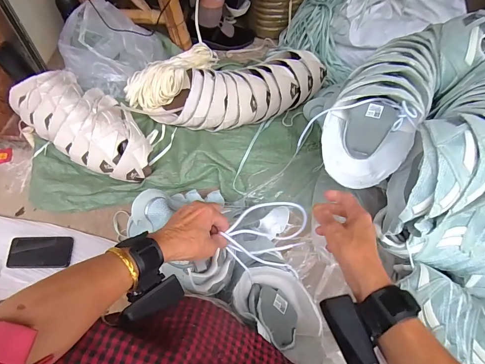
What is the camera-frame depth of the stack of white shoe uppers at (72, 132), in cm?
75.4
